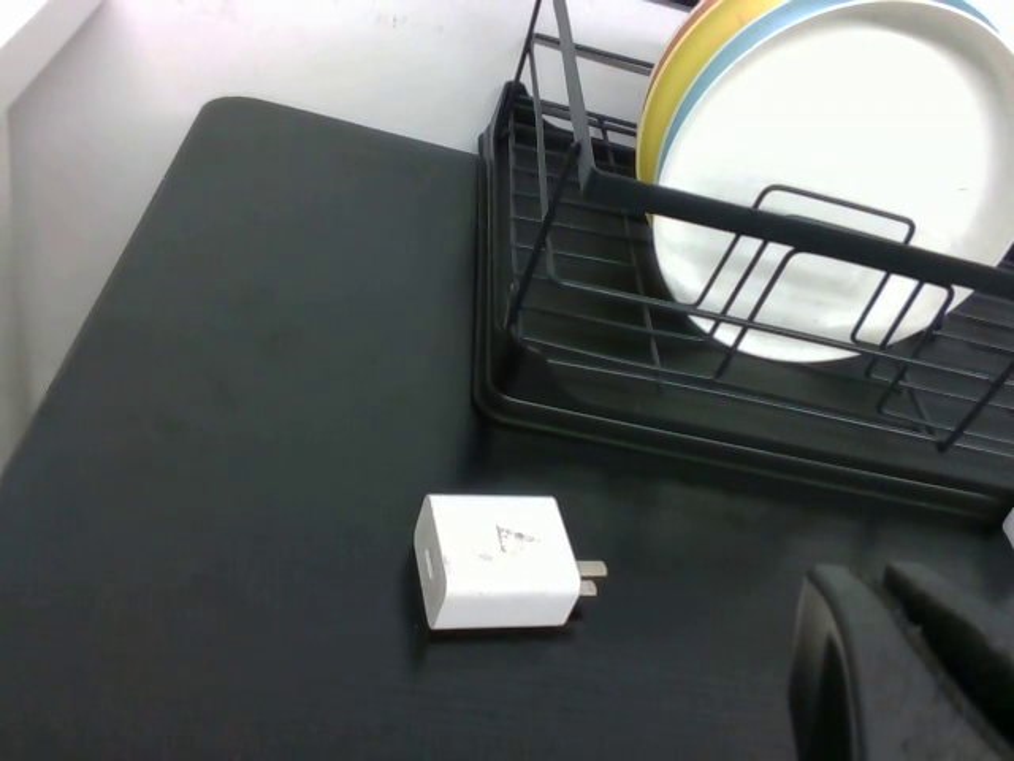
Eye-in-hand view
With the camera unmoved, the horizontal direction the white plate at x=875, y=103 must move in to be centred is left.
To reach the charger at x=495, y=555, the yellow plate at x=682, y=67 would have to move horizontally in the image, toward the left.
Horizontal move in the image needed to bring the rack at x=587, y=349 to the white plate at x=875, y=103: right.
